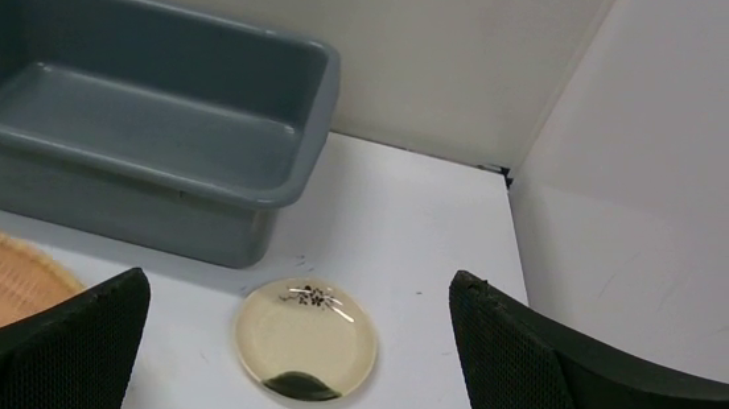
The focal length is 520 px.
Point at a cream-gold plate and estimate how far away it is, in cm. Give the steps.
Location: (307, 337)
Endpoints: (235, 340), (377, 340)
Span in pixels = 377 - 235 = 142 px
Real span ≈ 15.0 cm
Depth = focal length * real span / span in pixels = 520 * 15.0 / 142 = 54.9 cm
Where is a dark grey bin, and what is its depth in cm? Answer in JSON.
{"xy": [148, 112], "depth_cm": 78.7}
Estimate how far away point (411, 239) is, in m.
0.696
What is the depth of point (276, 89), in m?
0.795
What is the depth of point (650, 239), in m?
0.493
